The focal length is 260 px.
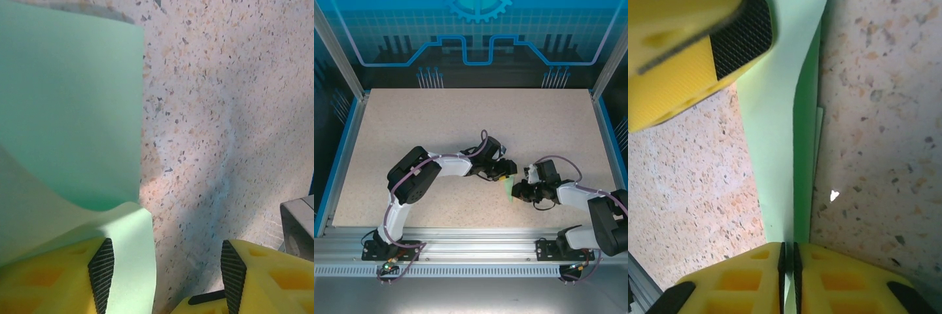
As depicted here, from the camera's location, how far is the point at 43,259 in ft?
0.235

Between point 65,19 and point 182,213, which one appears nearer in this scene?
point 65,19

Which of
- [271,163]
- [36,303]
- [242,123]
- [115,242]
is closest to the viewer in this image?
[36,303]

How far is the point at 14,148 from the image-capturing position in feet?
0.217

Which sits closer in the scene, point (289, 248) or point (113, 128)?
point (113, 128)

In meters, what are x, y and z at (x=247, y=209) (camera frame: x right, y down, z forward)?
(0.078, 0.045, 0.217)

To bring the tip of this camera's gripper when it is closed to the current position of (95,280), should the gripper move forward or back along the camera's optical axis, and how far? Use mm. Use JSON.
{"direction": "back", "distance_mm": 17}

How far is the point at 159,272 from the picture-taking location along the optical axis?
0.135 meters

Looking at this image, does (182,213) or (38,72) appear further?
(182,213)

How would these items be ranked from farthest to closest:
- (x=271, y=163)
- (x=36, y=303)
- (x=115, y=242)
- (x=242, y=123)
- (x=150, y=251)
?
1. (x=271, y=163)
2. (x=242, y=123)
3. (x=150, y=251)
4. (x=115, y=242)
5. (x=36, y=303)

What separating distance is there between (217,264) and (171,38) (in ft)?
0.545

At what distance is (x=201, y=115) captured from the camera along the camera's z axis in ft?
0.418

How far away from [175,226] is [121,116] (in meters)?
0.072

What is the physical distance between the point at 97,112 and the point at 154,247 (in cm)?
7.2

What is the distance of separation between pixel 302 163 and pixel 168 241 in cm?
29.3

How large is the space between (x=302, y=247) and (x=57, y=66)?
0.118 meters

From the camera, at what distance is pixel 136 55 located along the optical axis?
3.47 inches

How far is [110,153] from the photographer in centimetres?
9.0

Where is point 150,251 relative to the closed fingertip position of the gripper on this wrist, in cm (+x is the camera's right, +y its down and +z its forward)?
(-0.7, 1.0, 2.7)

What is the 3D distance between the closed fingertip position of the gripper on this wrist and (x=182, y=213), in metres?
0.045

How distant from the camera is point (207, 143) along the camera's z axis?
139mm

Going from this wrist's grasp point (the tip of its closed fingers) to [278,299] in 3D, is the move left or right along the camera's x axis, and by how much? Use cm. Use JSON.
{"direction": "right", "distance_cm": 2.2}

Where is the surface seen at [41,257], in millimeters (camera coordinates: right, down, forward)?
(-33, 29, 73)

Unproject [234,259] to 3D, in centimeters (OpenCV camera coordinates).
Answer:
(2.4, 3.2, 7.8)

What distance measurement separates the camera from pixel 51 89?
70 mm

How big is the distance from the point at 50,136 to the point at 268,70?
0.530ft

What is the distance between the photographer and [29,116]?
67 millimetres
